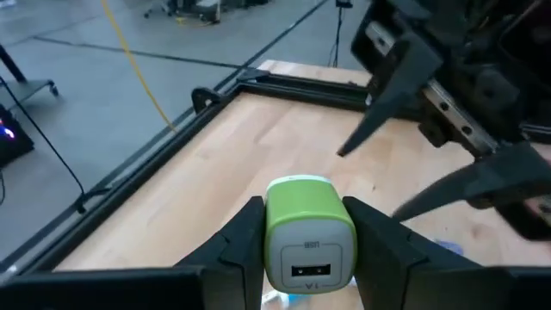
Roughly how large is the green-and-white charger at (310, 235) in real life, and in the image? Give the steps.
Physical size: about 4.0 cm
Endpoints: (310, 175), (310, 293)
Size in pixels = 293 - 175 = 118 px
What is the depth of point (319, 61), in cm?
258.4
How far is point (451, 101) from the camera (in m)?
0.168
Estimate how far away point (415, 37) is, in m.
0.152
